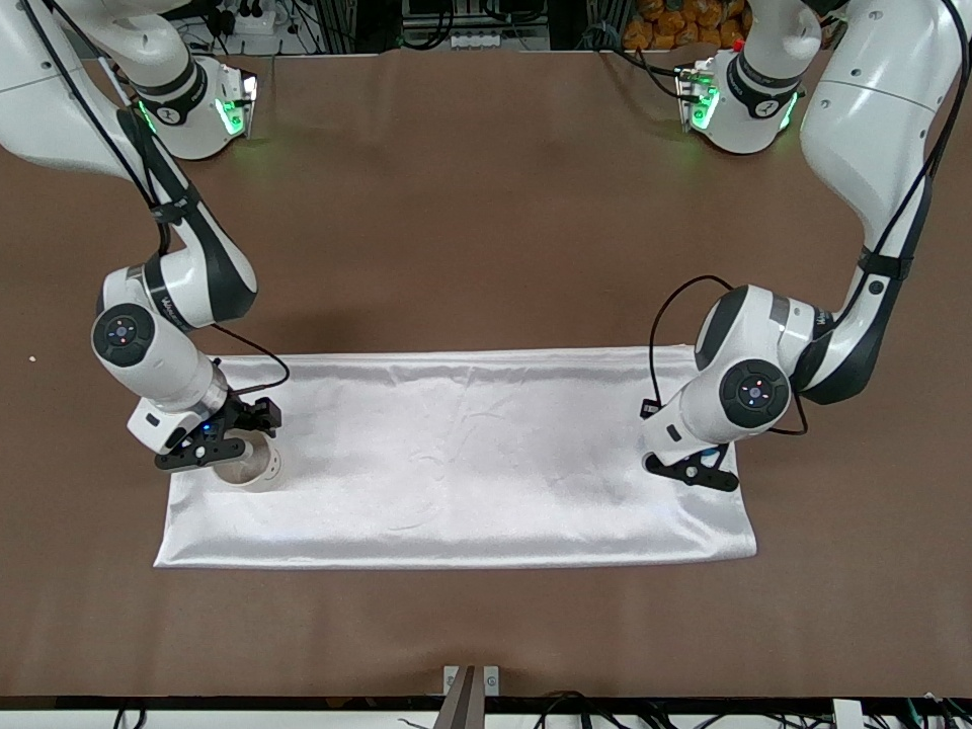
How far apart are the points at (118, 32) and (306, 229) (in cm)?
40.6
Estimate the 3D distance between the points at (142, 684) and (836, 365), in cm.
100.5
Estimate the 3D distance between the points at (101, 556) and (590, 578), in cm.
74.9
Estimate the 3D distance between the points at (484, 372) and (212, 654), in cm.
58.8
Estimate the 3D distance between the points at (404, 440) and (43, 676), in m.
0.621
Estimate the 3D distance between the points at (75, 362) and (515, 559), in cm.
81.0
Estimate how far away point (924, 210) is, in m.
0.644
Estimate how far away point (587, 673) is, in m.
0.956
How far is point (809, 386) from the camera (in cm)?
71.9
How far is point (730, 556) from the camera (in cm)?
99.2
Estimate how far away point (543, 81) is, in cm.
130.4
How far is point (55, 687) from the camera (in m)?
0.966
